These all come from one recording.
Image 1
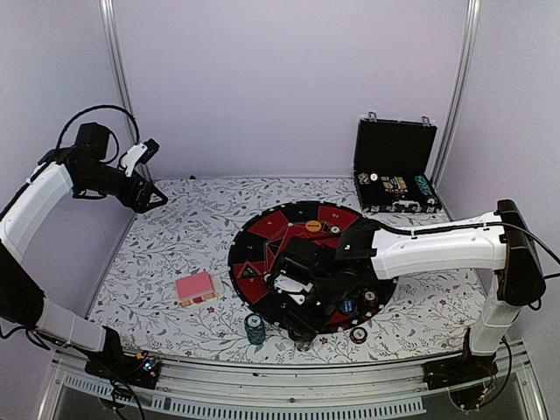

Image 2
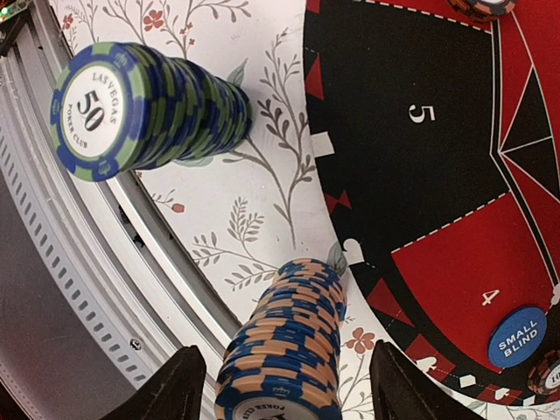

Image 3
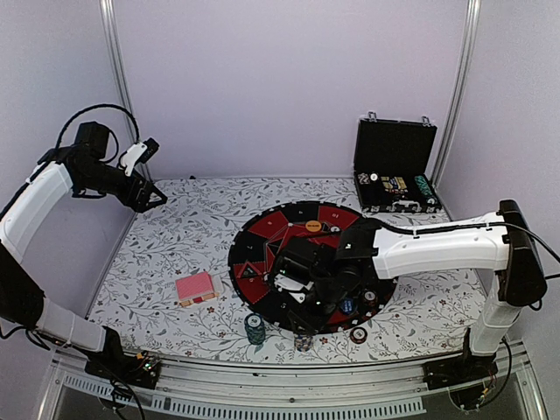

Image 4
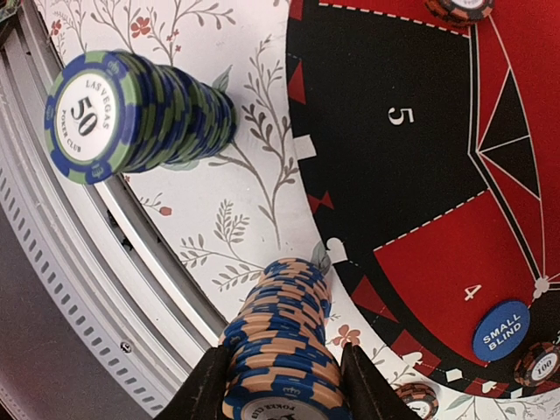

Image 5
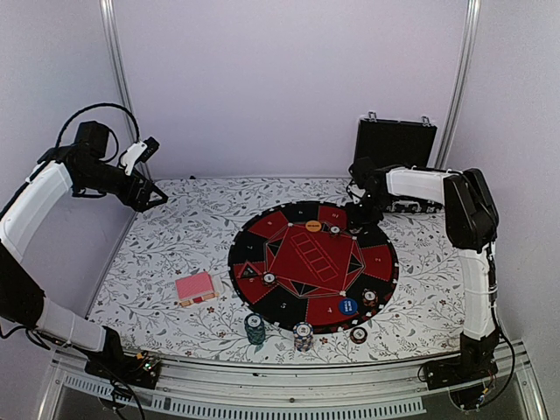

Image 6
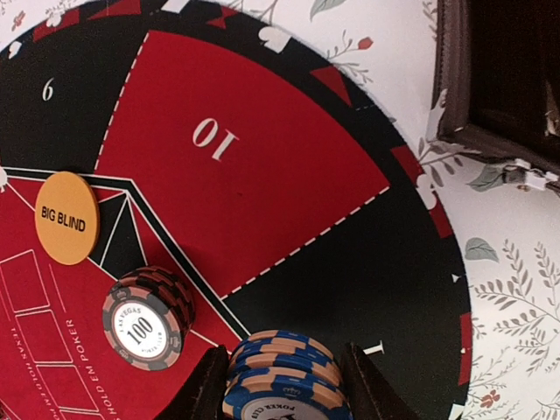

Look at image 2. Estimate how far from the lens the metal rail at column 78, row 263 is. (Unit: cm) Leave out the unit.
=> 19.2
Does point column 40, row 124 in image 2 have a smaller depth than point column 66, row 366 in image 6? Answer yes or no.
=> No
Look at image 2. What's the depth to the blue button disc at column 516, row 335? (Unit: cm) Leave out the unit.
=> 13.9
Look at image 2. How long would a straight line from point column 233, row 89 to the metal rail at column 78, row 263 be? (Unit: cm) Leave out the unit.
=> 17.7
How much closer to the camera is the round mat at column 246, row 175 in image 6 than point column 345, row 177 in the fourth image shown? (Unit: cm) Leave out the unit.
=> 2.8
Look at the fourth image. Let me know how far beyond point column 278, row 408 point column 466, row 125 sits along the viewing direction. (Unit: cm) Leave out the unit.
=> 7.0
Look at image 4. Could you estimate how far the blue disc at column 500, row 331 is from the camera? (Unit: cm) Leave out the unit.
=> 15.1
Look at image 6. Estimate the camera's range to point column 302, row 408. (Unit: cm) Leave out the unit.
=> 6.8
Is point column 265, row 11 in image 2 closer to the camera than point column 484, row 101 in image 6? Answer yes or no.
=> No
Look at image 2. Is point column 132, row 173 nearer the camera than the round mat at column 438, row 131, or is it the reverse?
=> round mat at column 438, row 131
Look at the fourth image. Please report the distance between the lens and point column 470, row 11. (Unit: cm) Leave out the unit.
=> 11.0
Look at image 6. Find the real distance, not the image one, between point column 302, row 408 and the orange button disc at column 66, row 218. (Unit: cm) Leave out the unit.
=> 13.8
